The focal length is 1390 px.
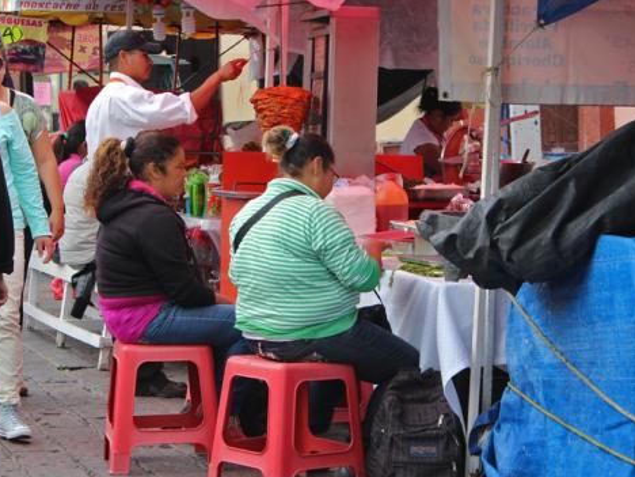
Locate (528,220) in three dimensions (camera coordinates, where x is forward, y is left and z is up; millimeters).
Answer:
(4425, -674, 56)

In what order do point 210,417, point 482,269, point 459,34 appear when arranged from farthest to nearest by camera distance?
1. point 210,417
2. point 459,34
3. point 482,269

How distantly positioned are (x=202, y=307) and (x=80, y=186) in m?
2.83

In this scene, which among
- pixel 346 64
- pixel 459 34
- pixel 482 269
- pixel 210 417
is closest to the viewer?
pixel 482 269

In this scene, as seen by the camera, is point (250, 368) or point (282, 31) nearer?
point (250, 368)

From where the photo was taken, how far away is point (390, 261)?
21.0 ft

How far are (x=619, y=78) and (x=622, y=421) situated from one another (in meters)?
1.87

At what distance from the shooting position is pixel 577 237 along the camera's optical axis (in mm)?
4326

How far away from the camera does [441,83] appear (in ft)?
17.8

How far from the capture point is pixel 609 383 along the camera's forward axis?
427cm

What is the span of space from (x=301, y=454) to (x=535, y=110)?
14.2 ft

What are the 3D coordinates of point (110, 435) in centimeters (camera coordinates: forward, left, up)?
(655, 97, -93)

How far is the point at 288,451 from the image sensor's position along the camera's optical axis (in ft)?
18.8

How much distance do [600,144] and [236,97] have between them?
47.7 ft

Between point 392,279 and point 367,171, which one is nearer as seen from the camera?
point 392,279

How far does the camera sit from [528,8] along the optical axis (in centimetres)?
544

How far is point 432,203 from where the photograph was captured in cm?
733

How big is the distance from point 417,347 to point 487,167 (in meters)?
1.02

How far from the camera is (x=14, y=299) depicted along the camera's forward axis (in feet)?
22.8

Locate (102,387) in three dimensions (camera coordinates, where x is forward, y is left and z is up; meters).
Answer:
(8.48, 1.31, -0.91)

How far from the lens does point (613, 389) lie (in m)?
4.25

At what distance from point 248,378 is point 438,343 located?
983 mm

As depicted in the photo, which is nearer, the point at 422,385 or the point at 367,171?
the point at 422,385
